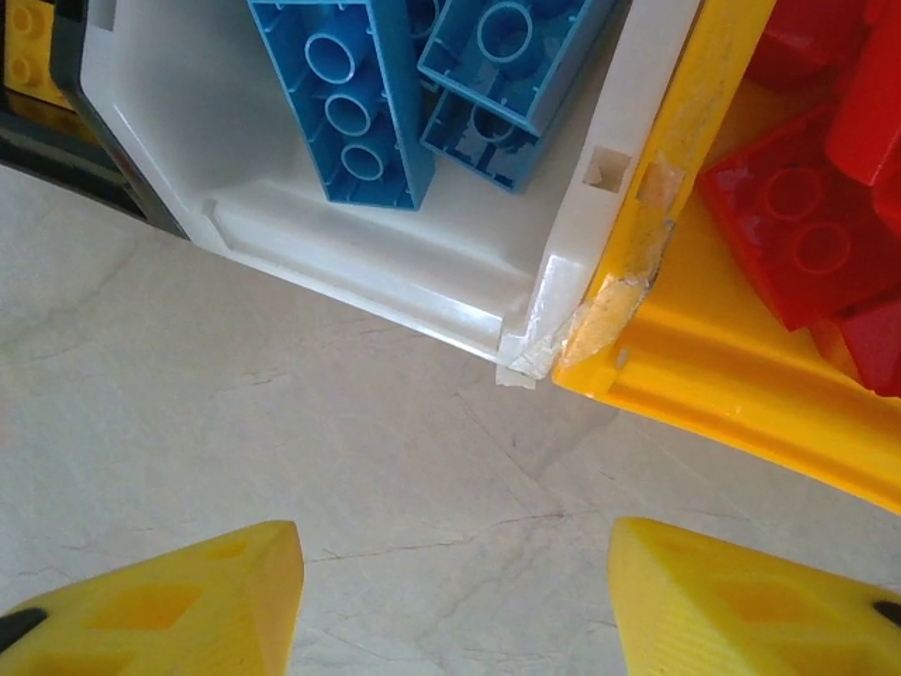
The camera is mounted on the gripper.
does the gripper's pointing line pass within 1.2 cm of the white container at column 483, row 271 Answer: No
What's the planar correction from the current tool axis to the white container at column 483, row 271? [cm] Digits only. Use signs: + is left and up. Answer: (-0.9, 2.3)
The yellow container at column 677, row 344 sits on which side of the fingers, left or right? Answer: right
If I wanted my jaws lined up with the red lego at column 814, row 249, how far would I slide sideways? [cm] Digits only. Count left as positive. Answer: -9.2
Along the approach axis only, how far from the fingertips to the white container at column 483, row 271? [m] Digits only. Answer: 0.076
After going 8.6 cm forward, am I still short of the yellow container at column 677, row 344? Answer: No
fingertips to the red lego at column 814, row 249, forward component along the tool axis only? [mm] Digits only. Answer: 67
